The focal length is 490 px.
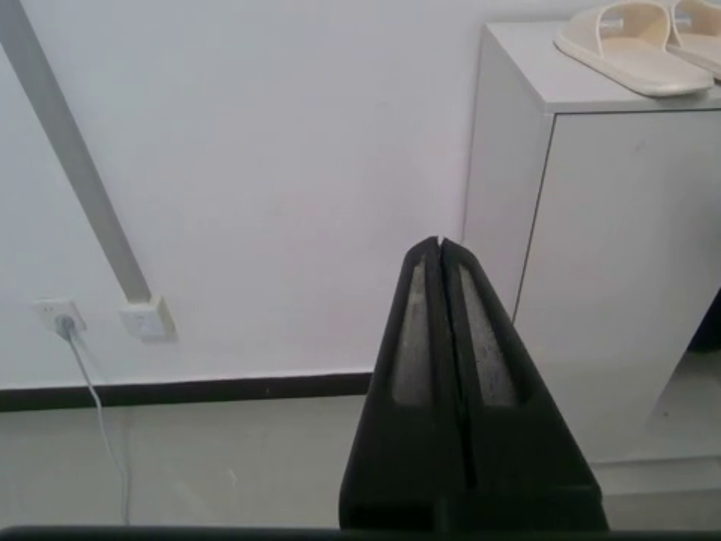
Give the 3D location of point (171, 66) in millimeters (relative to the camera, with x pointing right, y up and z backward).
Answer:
(-216, 234, -580)

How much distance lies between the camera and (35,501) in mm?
837

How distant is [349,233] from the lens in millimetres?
720

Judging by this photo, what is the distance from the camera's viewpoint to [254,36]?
0.56 metres

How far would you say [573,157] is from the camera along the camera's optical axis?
1.232 feet

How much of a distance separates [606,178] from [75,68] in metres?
0.58

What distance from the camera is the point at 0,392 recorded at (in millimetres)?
907

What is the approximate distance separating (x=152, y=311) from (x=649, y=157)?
2.298 ft

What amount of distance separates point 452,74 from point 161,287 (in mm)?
530

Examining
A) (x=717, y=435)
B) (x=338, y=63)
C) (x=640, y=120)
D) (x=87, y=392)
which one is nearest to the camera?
(x=640, y=120)

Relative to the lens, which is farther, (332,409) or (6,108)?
(332,409)

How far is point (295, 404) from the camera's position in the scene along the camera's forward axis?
0.93 m

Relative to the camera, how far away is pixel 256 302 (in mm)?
798

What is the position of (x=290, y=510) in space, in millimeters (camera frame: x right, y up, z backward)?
(-115, -396, -807)

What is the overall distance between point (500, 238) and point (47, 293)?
68.5 cm

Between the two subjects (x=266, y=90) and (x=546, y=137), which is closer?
(x=546, y=137)

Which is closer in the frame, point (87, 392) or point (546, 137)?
point (546, 137)

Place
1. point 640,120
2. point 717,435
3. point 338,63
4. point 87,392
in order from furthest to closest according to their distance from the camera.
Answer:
point 87,392 > point 717,435 > point 338,63 > point 640,120

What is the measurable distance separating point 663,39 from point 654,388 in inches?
16.60

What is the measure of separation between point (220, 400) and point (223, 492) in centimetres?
16.6

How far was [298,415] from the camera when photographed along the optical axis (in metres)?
0.91

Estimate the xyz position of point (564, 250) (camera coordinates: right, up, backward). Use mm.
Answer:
(187, 19, -435)

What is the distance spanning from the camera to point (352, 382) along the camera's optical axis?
912 millimetres
